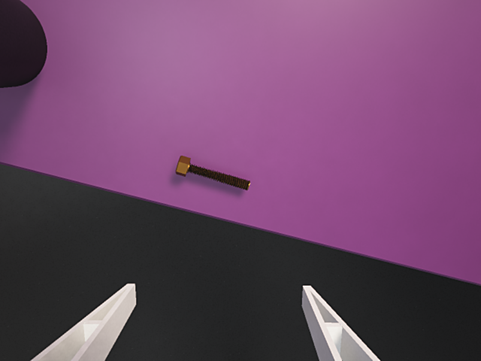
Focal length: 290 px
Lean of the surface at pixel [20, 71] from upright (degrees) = 5
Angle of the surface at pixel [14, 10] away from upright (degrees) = 5
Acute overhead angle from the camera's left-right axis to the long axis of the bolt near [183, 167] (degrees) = 18
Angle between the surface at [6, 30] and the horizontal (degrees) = 86
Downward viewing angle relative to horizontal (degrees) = 74
